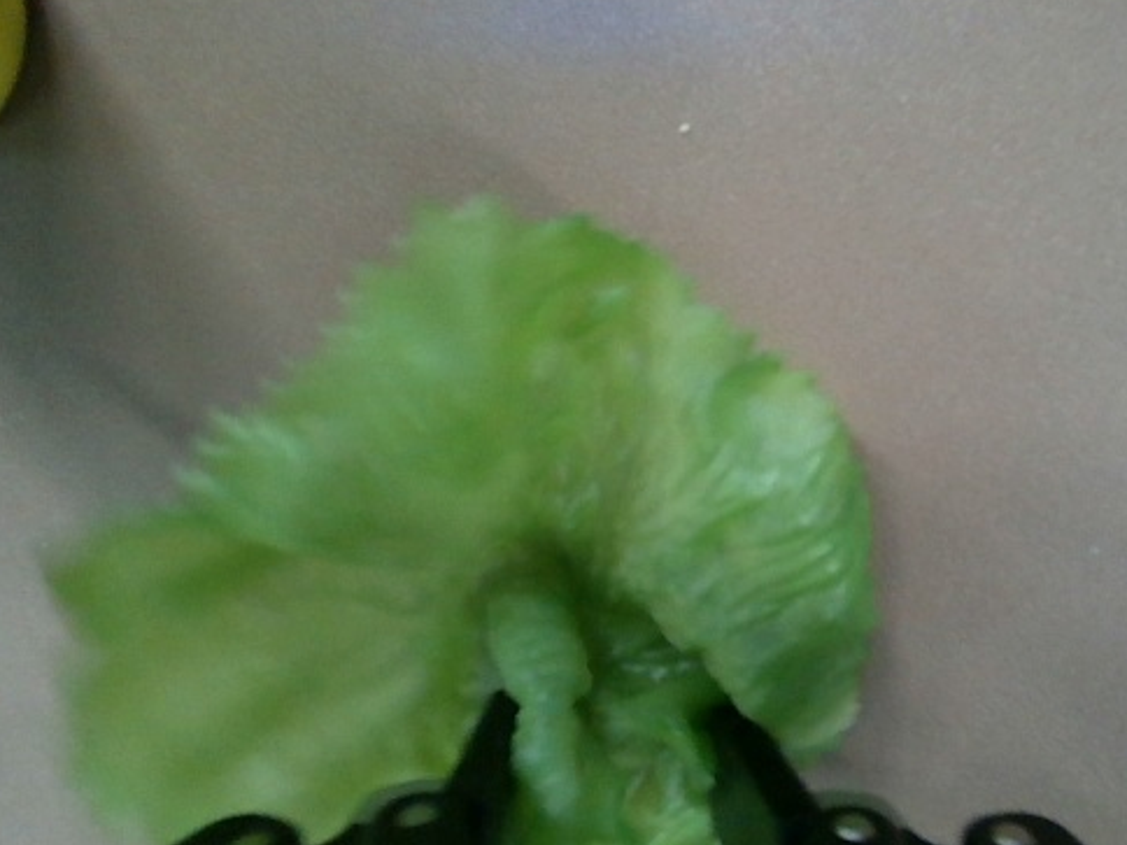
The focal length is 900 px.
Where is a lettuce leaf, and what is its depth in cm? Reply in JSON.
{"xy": [534, 480], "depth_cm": 13.2}
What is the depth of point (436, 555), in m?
0.135
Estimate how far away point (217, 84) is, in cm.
14.2
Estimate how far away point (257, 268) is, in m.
0.148
